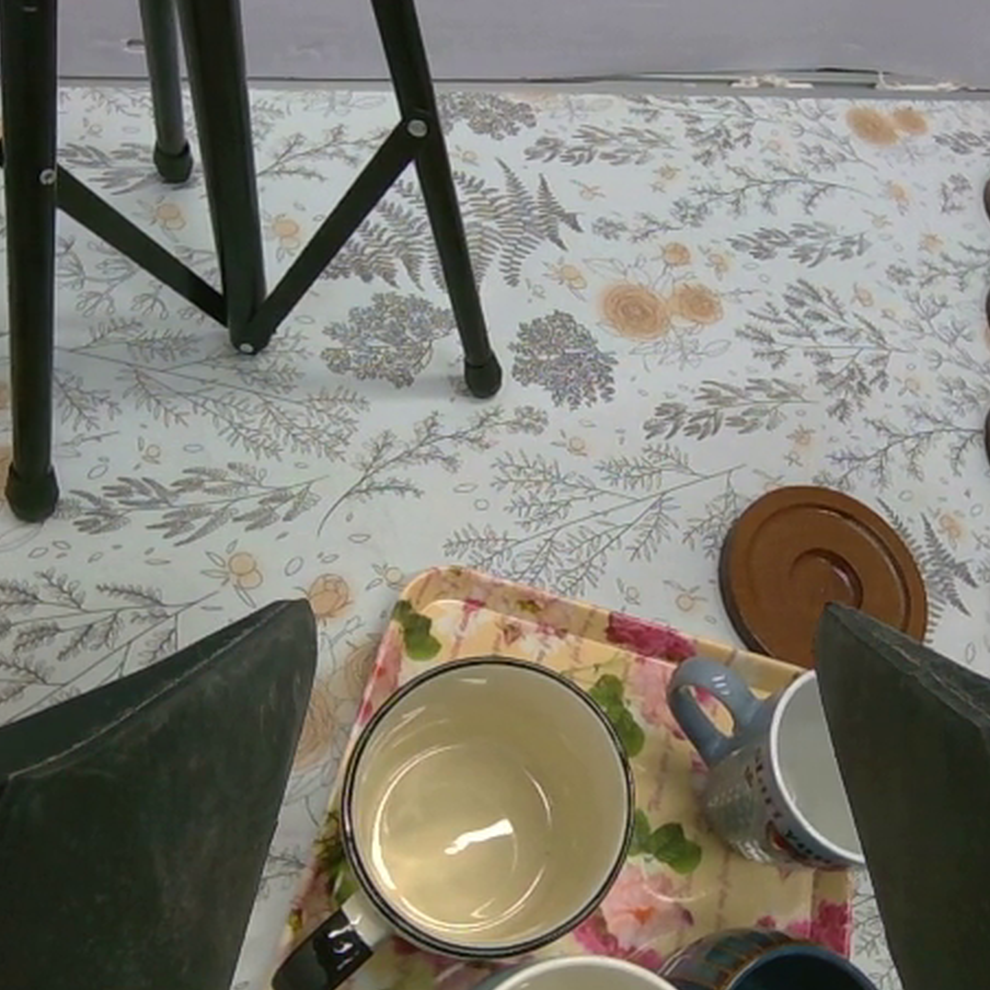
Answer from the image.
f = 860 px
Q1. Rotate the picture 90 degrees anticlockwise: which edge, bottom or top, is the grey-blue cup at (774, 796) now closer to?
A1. top

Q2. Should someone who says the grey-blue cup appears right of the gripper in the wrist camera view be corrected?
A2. no

